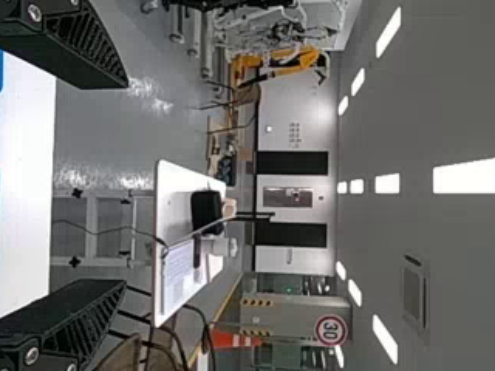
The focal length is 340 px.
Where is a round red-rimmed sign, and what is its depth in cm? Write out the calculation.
Pixel: (331, 328)
Edge pixels: (316, 330), (347, 330)
Span in pixels = 347 - 316 = 31 px
True span: about 43.3 cm
Distance = focal length * true span / span in pixels = 340 * 43.3 / 31 = 474.9 cm
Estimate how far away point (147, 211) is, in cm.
267.6
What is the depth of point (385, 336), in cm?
499.9
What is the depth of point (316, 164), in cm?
989.4
